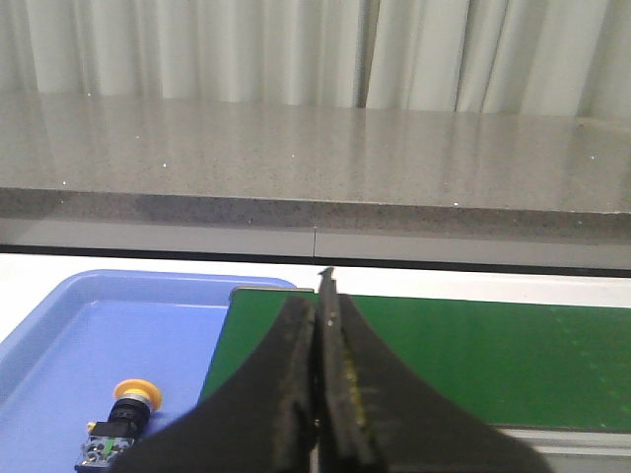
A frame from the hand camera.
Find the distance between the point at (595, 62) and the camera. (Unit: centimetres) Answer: 113.5 cm.
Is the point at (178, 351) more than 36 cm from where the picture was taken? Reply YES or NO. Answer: YES.
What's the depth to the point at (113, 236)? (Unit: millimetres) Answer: 627 mm.
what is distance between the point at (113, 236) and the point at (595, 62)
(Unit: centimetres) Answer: 111.0 cm.
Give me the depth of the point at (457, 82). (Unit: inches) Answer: 45.3 in.
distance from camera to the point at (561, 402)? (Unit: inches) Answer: 13.7 in.
